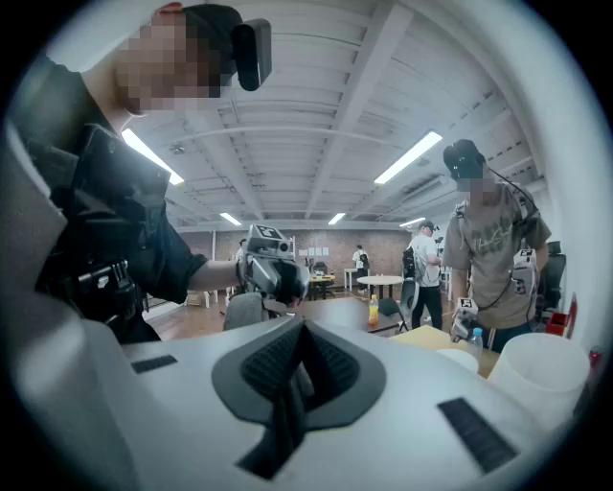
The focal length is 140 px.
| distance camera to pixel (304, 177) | 3.24 meters |
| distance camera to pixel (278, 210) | 4.53 meters |
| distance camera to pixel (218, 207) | 4.17 meters |
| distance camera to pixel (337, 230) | 5.07 meters |
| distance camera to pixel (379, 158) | 2.49 meters |
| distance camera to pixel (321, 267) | 4.70 meters |
